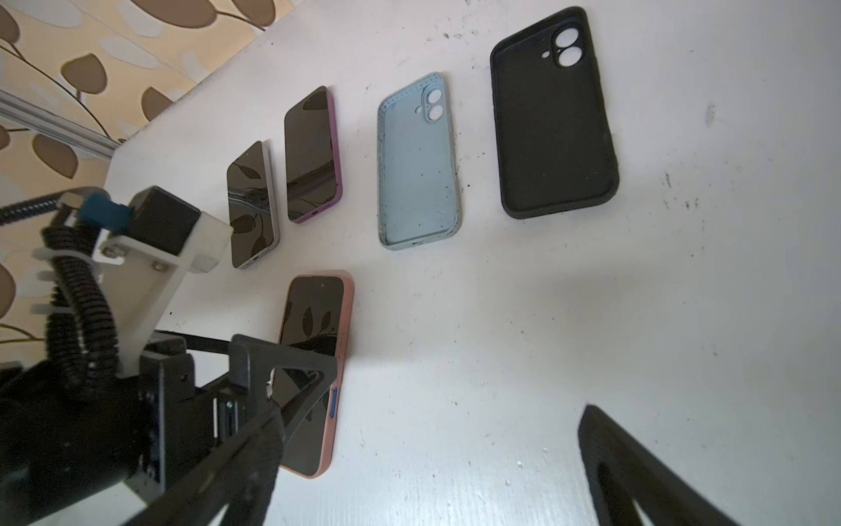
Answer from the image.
[request] Which side of the gripper, right or left, faces away from the blue side button @ (333, 403) in the camera image?
[reply] right
[request] With y pointing up, when moving the mouse from the blue side button @ (333, 403) to the purple-cased phone @ (314, 154), is the vertical offset positive or negative?
[reply] positive
[request] If the purple-cased phone @ (314, 154) were removed, would the number of items to the left of the gripper, from the camera's view, go down?
[reply] yes
[request] Would a small move of the gripper to the camera's left take it farther from the purple-cased phone @ (314, 154)?
[reply] no
